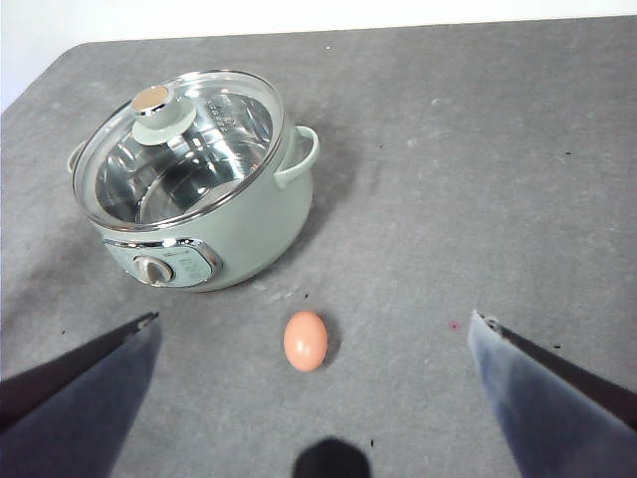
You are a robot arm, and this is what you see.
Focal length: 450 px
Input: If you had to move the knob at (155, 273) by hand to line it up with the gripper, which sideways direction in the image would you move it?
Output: Right
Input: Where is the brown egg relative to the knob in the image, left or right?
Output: Right
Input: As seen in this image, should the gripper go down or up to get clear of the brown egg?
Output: Up
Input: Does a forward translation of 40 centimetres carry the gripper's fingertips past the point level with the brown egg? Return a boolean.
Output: True
